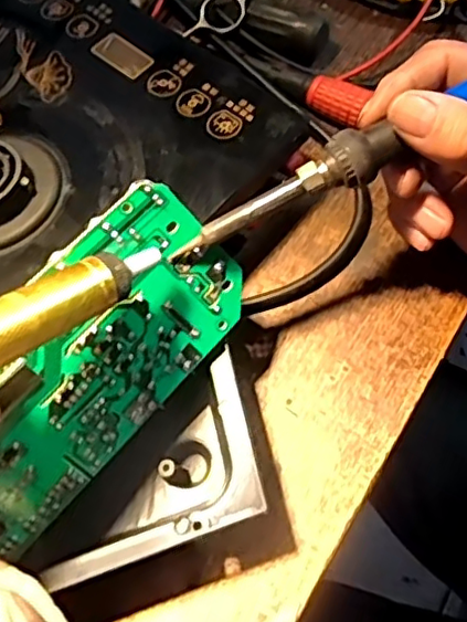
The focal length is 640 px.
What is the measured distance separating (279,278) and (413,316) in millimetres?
67

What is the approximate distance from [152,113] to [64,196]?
0.181ft

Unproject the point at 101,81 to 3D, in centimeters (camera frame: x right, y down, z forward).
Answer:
(-6.3, -11.4, 31.2)

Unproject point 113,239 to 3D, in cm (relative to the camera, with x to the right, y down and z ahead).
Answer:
(-4.2, -2.9, 24.4)

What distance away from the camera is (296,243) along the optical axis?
323 millimetres

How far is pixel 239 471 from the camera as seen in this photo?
264 mm

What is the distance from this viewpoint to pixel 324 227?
1.061ft

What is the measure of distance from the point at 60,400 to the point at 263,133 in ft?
0.450

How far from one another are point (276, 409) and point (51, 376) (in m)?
0.098

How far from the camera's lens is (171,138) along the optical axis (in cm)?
29.4

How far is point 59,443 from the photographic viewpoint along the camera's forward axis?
0.257 meters

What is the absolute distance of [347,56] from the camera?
355mm

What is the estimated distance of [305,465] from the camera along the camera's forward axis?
0.291 meters

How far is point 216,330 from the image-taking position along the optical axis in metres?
0.268

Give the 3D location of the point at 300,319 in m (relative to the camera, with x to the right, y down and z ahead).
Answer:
(0.034, 0.001, 0.311)

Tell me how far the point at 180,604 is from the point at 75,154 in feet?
0.614

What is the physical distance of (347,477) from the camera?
0.286 meters
